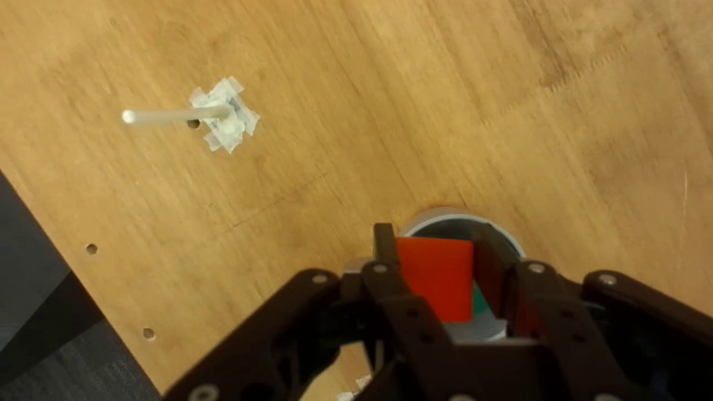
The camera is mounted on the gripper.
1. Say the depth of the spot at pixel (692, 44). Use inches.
10.4 inches
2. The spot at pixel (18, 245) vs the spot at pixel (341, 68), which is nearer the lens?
the spot at pixel (341, 68)
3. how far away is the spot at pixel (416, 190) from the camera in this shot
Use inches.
11.6 inches
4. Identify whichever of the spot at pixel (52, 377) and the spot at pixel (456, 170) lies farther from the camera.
the spot at pixel (52, 377)
